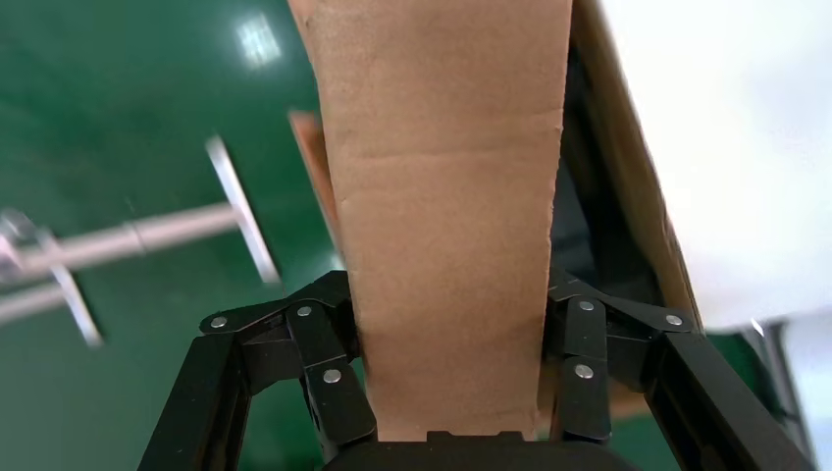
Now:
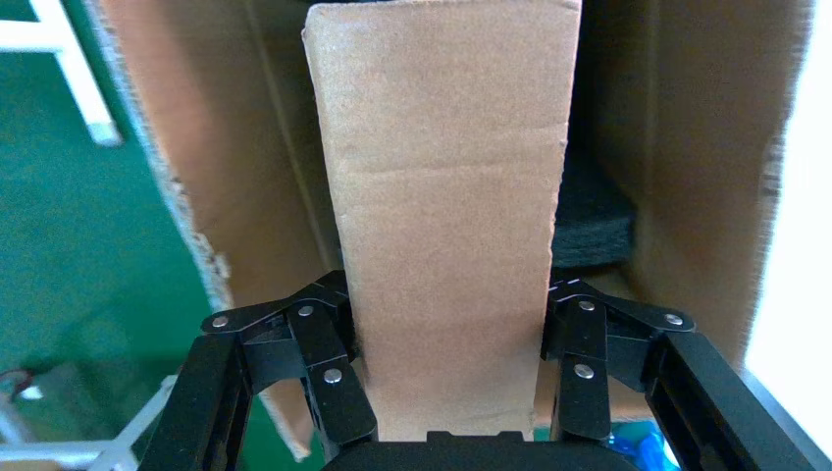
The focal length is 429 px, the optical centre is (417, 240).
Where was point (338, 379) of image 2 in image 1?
on the gripper
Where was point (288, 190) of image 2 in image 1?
hidden
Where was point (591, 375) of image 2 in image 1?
on the gripper
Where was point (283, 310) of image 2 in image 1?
on the gripper
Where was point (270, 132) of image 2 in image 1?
hidden
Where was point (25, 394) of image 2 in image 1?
out of view
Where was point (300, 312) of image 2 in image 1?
on the gripper
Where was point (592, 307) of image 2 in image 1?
on the gripper
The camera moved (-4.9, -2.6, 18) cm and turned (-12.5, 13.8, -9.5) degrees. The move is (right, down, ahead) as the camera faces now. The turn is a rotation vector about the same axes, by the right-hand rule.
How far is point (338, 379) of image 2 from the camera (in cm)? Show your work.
Match in image 1: it moves with the camera, so can't triangulate
Estimated depth ≈ 9.4 cm
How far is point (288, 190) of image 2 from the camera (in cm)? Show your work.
Match in image 1: hidden, so can't triangulate
Estimated depth ≈ 34.3 cm
